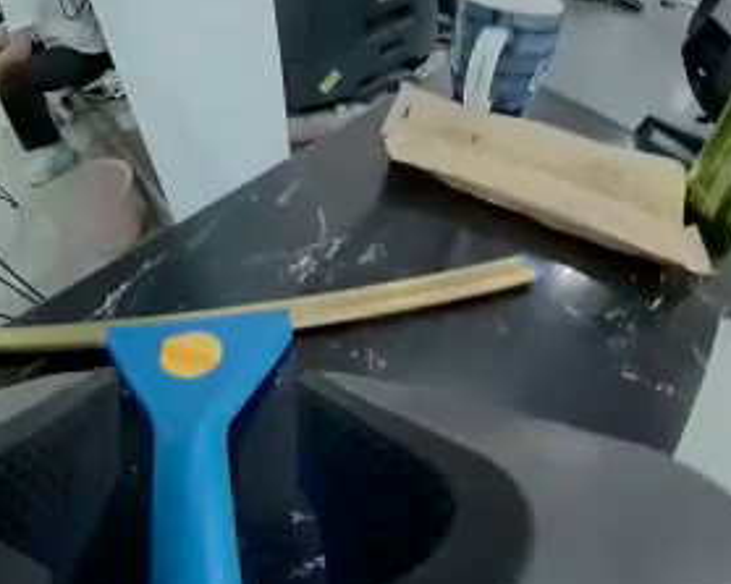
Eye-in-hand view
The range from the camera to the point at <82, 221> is 1221 mm.
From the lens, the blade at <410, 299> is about 214 mm away.
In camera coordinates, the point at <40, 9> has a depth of 933 mm.
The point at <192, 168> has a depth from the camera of 625 mm.
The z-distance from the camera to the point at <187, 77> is 489 mm.
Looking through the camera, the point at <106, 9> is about 400 mm away.
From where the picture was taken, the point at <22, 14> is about 886 mm away.
